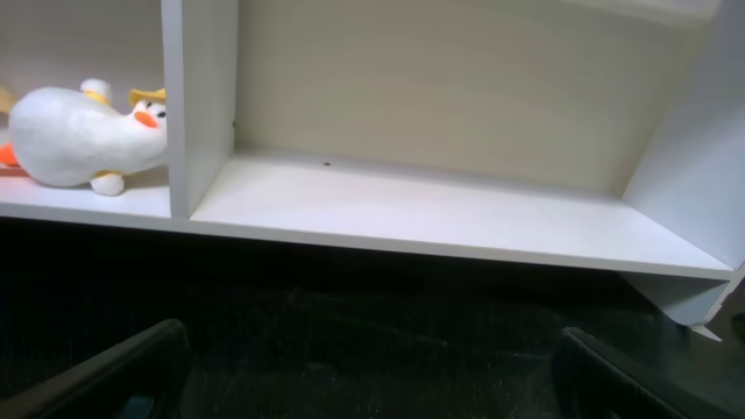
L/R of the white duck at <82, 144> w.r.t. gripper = left
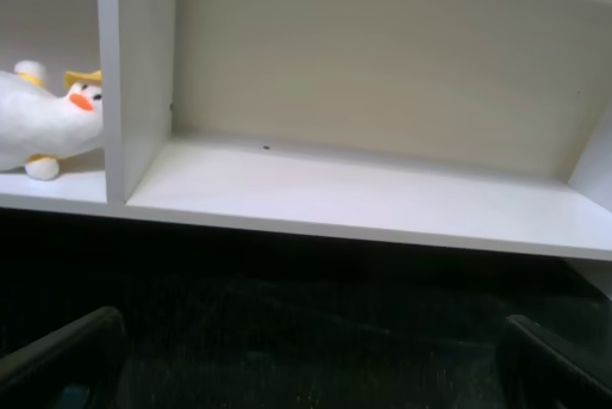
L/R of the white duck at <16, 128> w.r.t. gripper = left
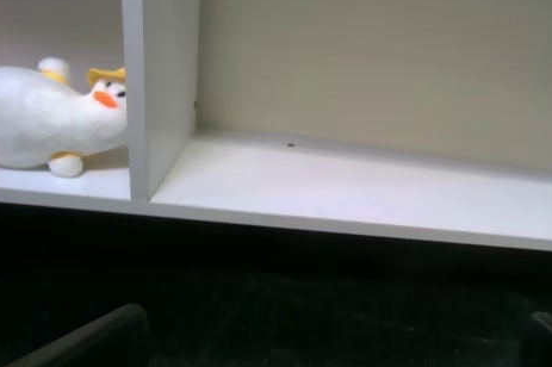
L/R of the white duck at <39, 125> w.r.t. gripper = left
